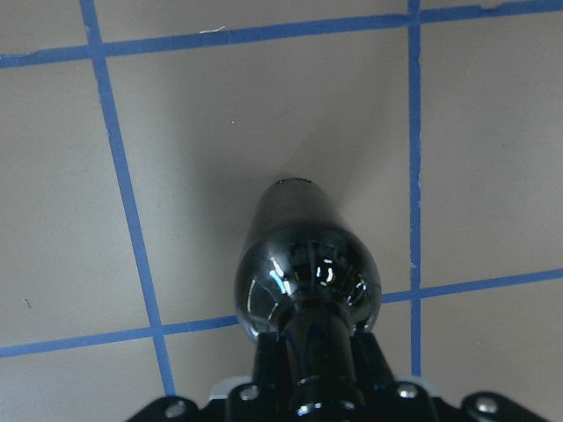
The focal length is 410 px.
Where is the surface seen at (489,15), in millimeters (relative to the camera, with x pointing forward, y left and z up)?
(318, -160, 153)

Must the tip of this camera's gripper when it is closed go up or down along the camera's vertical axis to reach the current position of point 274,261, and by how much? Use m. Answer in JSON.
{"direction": "up", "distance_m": 0.034}

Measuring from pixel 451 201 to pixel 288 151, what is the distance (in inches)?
5.99

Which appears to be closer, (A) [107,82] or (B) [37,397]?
(A) [107,82]

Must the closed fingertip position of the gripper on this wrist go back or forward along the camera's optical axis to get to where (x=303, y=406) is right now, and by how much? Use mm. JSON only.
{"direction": "back", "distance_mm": 46}

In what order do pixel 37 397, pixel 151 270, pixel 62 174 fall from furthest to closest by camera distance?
pixel 37 397 → pixel 151 270 → pixel 62 174

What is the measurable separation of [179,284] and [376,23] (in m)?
0.269

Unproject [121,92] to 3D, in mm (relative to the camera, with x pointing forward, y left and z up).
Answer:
(309, 124, 89)

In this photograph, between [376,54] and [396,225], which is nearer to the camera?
[376,54]

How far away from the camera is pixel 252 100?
32.0 centimetres

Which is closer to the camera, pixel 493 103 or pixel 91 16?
pixel 91 16

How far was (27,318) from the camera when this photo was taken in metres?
0.354

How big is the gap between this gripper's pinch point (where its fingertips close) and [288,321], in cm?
1.7

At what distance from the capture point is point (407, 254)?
370mm

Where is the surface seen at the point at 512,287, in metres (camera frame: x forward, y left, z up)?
(0.390, -0.218, -0.075)

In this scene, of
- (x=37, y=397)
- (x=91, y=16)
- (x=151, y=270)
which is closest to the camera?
(x=91, y=16)

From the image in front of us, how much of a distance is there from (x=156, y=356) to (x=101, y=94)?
0.768 feet

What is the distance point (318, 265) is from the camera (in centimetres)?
18.5

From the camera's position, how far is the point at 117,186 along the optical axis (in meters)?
0.329

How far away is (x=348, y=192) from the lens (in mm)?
348

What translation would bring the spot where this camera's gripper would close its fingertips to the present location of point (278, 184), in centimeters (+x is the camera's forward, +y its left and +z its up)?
(17.3, 1.8, 8.0)

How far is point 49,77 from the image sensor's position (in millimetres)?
302

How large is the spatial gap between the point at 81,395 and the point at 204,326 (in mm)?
136

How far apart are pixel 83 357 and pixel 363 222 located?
0.282m

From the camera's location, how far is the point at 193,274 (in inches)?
14.04

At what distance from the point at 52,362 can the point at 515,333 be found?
0.444 meters

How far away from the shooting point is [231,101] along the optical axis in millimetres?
318
